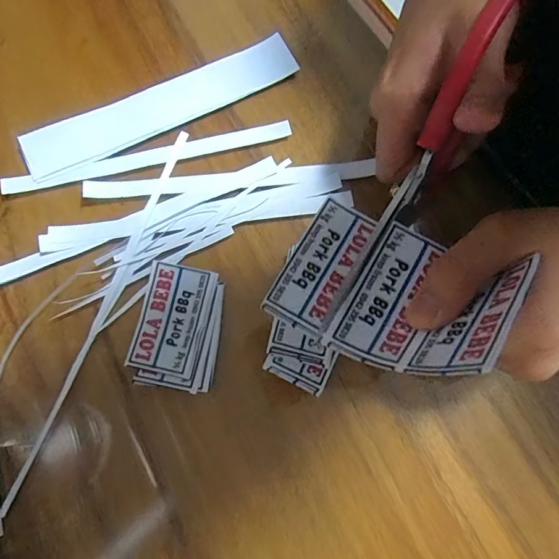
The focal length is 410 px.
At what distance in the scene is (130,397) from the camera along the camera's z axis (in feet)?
0.891

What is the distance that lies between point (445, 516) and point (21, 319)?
30.4cm

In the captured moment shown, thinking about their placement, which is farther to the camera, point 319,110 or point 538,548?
point 319,110

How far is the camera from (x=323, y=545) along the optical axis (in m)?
0.246

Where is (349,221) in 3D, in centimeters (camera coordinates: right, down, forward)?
(3.9, -3.3, 23.0)

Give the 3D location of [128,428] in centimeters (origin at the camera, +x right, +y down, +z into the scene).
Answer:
(-9.8, 9.7, 26.8)

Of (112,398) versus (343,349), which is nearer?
(343,349)

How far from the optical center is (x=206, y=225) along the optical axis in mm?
295

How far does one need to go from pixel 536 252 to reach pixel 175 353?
0.211 m

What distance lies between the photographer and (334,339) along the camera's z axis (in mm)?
208

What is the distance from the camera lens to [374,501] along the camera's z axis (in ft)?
0.832

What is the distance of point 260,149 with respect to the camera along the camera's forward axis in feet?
1.027

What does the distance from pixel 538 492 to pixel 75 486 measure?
0.947 ft

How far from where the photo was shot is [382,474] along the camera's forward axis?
25.8cm

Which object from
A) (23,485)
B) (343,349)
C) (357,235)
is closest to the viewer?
(343,349)

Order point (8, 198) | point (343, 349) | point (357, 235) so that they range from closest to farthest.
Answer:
point (343, 349) → point (357, 235) → point (8, 198)

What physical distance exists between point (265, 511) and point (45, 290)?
0.208 metres

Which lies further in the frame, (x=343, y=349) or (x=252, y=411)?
(x=252, y=411)

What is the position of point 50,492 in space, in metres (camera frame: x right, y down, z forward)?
(-0.142, 0.133, 0.257)

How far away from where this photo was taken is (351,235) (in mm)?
228

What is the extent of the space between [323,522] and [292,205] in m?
0.207

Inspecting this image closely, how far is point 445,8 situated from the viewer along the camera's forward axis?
0.717 feet

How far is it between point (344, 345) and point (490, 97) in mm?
135
